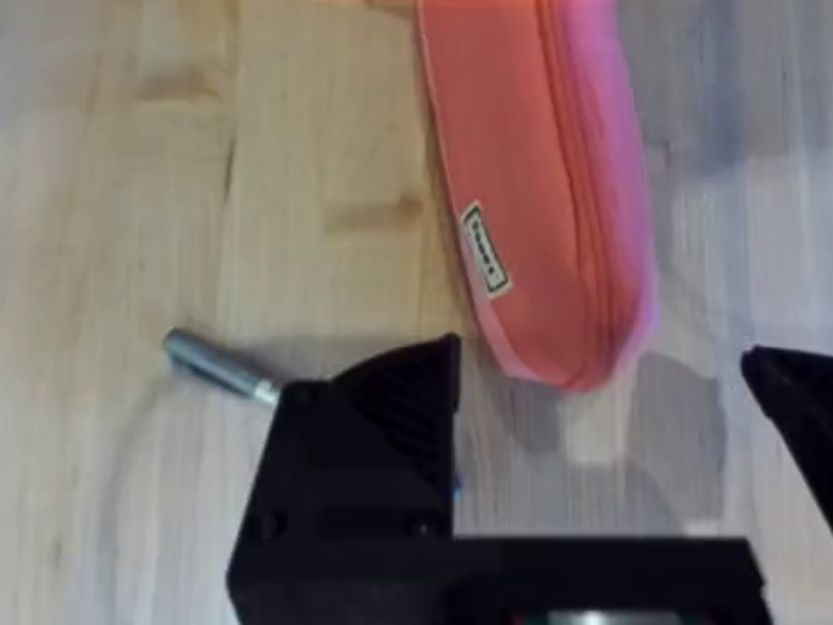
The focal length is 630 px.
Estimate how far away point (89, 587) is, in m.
0.258
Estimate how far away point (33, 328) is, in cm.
27.5
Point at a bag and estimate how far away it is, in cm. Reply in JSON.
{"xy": [538, 191], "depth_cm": 21.6}
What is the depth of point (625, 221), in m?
0.207
